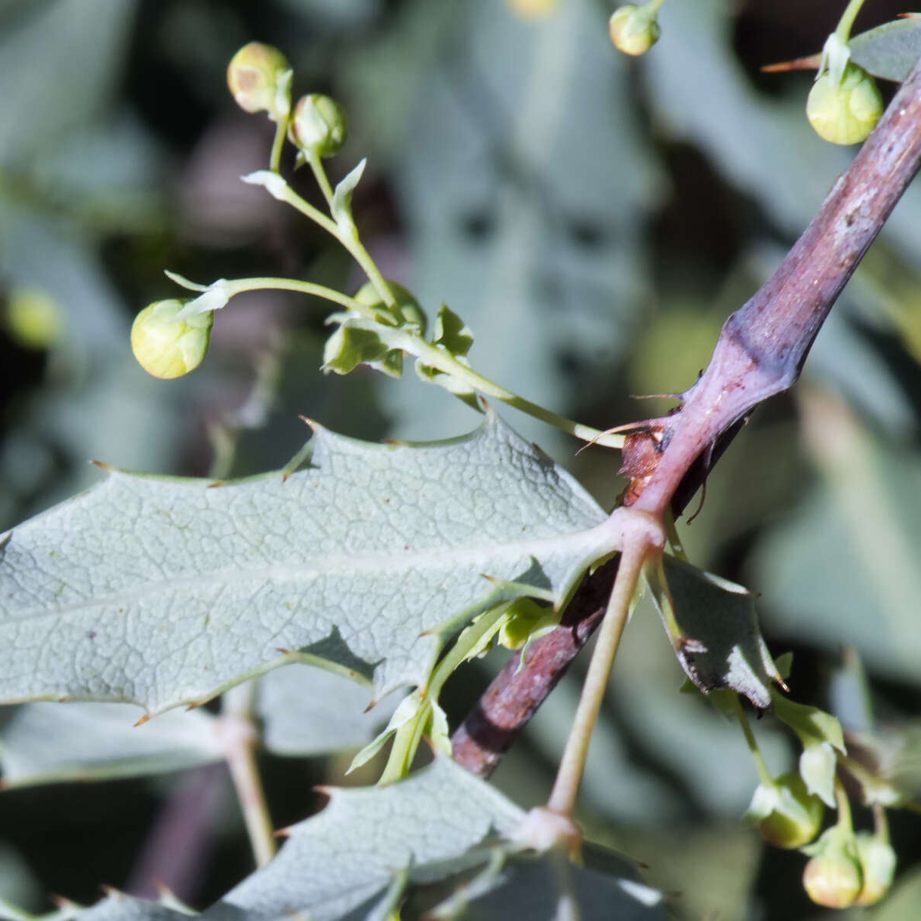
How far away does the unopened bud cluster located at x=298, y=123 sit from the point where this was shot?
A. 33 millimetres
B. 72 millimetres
B.
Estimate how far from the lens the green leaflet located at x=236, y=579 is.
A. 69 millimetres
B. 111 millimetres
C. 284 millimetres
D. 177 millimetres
A.
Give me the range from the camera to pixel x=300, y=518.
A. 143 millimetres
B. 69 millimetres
B.
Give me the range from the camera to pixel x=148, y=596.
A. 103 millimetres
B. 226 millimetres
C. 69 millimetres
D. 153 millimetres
C.
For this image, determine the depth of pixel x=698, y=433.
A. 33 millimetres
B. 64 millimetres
B.
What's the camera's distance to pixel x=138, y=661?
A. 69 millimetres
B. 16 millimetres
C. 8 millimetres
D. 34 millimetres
A.
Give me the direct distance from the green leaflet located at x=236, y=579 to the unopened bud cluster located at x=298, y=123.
19 millimetres
